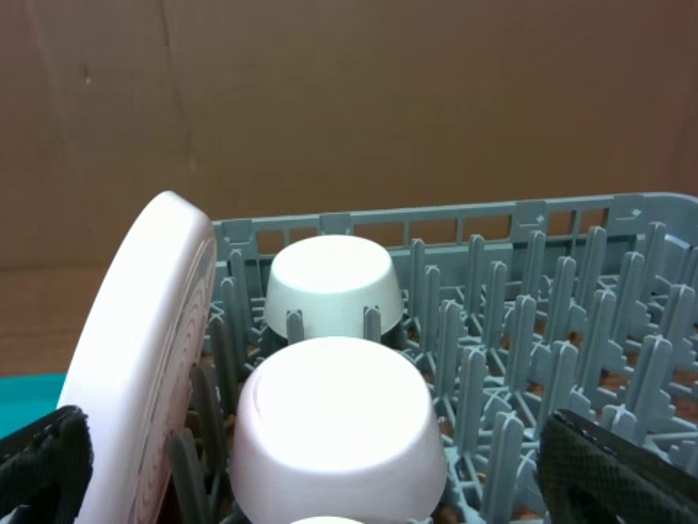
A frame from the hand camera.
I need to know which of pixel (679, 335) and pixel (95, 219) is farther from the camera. Pixel (95, 219).
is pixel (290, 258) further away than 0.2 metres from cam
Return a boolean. True
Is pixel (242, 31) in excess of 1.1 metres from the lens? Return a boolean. False
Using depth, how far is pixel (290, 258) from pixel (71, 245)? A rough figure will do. 0.39 metres.
